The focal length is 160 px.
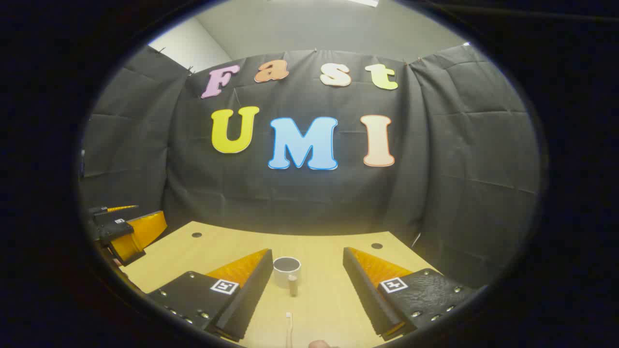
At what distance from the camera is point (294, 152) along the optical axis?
0.80 m

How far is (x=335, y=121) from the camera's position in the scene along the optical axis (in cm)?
78.2

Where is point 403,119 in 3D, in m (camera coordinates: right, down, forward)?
(0.553, -0.395, 0.744)

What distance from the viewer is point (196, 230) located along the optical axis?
1.907 feet

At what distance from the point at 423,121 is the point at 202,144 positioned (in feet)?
4.56

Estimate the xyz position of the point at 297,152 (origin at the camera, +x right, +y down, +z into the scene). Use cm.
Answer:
(-6.9, -14.9, 79.6)

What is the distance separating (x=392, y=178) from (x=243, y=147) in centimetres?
84.0

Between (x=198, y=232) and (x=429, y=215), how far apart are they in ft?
4.06

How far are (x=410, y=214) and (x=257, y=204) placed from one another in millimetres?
872

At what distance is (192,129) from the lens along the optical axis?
79.0 centimetres

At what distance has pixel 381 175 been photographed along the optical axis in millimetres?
765

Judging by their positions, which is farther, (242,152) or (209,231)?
(242,152)

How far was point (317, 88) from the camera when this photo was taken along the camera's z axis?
789mm

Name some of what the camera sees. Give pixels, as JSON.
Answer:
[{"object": "white cup", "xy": [287, 269]}, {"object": "toothbrush", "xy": [288, 328]}]

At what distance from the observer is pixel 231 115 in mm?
798

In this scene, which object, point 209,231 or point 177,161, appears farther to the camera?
point 177,161

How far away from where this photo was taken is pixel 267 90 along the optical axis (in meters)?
0.80
